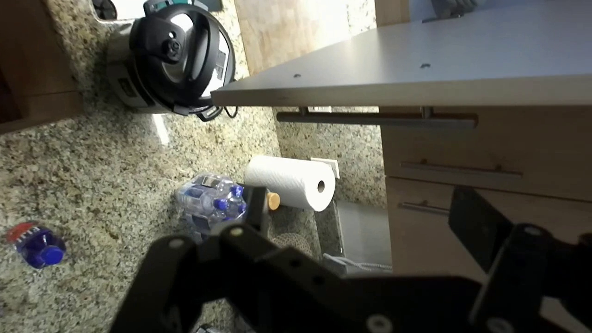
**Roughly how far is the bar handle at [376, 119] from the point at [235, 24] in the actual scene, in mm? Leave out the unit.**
938

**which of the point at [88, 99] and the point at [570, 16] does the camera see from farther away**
point at [88, 99]

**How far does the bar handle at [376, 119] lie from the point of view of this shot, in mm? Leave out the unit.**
297

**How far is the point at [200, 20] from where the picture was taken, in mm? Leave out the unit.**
713

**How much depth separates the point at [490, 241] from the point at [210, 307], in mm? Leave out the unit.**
857

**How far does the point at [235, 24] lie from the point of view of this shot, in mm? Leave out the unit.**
1092

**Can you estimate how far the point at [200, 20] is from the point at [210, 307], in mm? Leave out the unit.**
769

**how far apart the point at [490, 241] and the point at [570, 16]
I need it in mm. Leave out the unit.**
330

